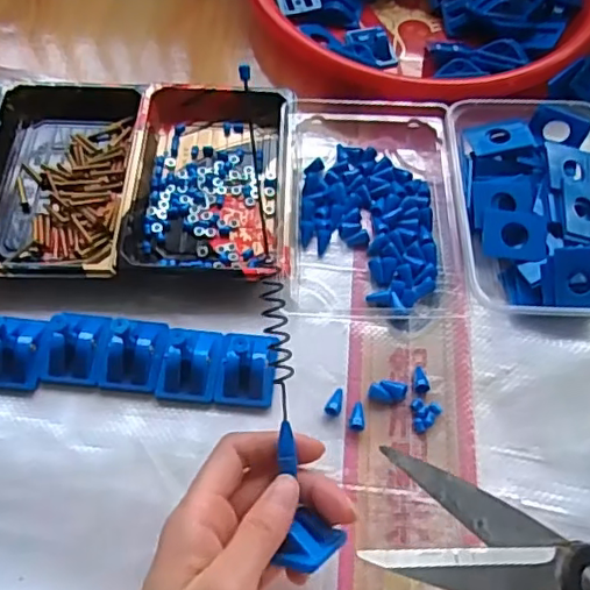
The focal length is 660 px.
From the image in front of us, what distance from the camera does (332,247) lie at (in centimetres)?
45.0

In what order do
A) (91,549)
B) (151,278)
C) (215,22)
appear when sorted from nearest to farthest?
(91,549) < (151,278) < (215,22)

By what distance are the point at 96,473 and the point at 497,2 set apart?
45.0 centimetres

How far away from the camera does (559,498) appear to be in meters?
0.369

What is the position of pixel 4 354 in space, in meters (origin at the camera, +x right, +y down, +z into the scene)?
(-0.169, 0.034, 0.394)

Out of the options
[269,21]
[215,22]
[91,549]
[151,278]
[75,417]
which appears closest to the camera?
[91,549]

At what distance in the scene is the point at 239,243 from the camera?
44.6cm

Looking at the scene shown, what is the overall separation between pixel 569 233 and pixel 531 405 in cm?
11.6

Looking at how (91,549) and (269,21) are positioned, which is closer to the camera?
(91,549)

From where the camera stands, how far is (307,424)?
0.390 m

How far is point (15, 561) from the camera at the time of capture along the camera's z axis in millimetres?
355

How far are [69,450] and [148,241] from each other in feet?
0.458

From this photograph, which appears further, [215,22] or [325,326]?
[215,22]

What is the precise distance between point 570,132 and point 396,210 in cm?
14.3

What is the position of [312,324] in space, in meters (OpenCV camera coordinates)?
(0.011, 0.018, 0.419)

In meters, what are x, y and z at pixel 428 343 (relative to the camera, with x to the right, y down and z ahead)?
(0.083, 0.030, 0.412)

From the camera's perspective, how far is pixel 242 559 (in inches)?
11.02

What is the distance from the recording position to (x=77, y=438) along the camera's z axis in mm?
385

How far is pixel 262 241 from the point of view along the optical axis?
17.59 inches

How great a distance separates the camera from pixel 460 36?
538 millimetres

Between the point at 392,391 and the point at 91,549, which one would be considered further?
the point at 392,391

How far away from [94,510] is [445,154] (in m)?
0.312

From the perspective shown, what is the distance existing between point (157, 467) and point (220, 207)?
0.179 m
